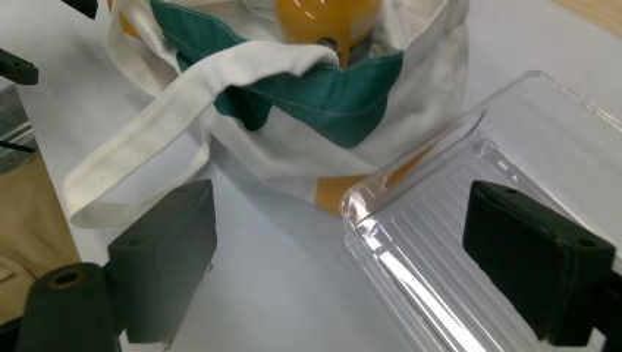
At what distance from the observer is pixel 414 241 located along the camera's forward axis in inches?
9.13

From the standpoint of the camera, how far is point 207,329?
0.219 metres

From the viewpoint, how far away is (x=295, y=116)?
0.536 feet

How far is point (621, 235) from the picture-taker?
224mm

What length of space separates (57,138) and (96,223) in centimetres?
14.9

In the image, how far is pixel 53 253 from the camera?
1.086ft

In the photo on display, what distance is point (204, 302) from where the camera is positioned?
227 mm

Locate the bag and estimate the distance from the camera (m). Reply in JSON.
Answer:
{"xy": [322, 96], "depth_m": 0.153}

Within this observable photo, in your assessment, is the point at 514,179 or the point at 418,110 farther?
the point at 514,179

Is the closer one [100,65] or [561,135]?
[561,135]

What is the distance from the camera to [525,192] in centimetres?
24.2

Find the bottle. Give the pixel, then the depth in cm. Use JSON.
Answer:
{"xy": [326, 18], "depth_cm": 16.0}

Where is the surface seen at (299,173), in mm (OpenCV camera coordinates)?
(-7, -1, 200)

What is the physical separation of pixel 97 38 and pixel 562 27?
1.626 feet

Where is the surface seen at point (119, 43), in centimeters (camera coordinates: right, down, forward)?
(-15.5, -10.8, 25.7)

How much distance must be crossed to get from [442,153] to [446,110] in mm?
84

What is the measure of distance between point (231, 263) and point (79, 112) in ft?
0.750

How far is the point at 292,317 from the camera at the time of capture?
218 millimetres

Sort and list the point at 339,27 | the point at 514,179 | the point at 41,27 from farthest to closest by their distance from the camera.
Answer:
the point at 41,27
the point at 514,179
the point at 339,27

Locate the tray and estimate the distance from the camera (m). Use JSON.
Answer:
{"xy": [455, 220], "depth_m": 0.237}
